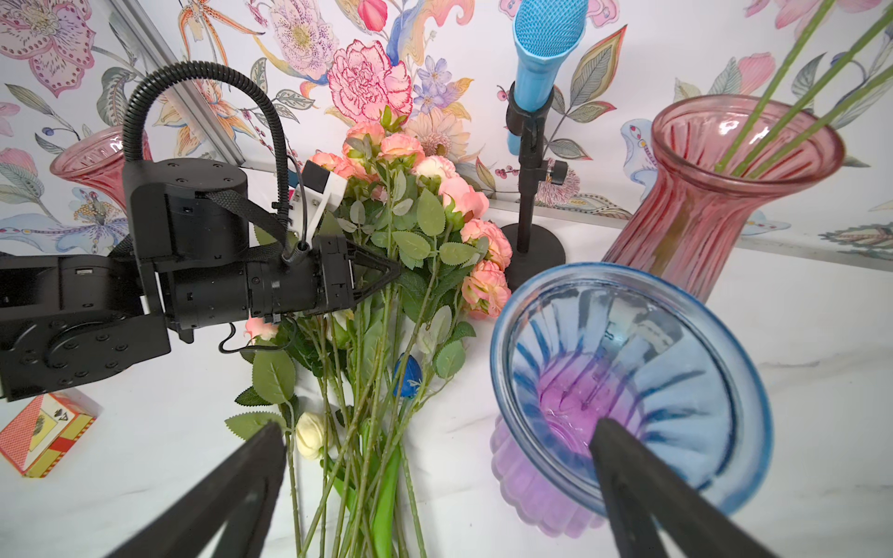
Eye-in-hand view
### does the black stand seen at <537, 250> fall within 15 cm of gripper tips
No.

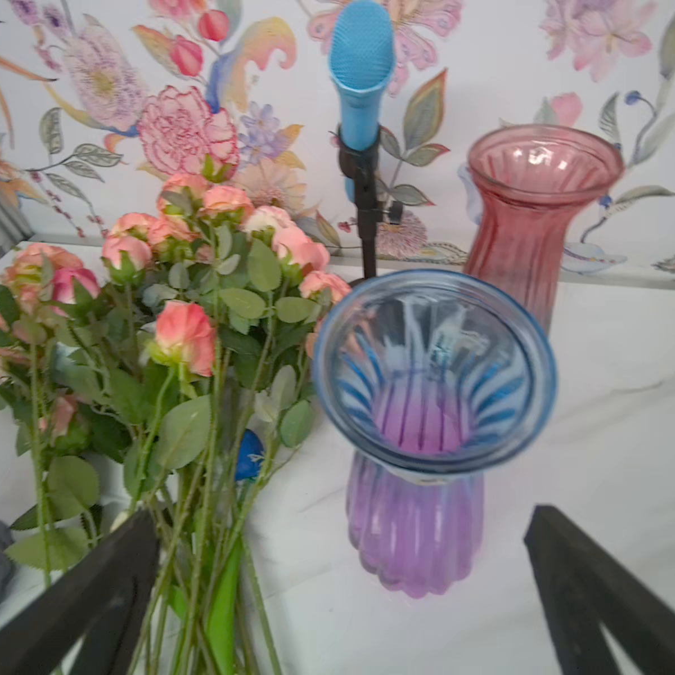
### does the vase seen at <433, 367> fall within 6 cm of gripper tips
No.

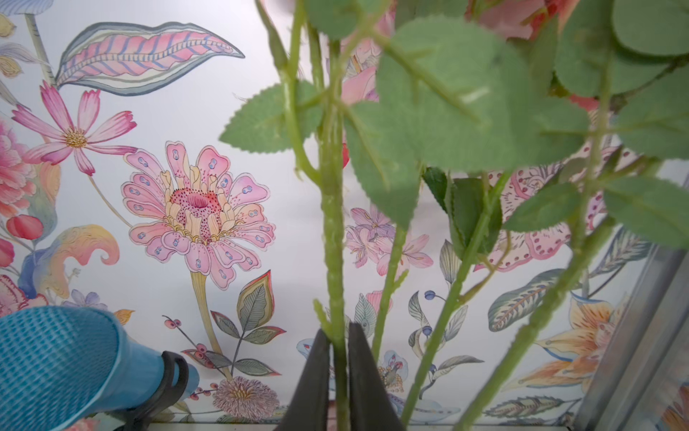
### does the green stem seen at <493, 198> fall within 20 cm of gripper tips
Yes.

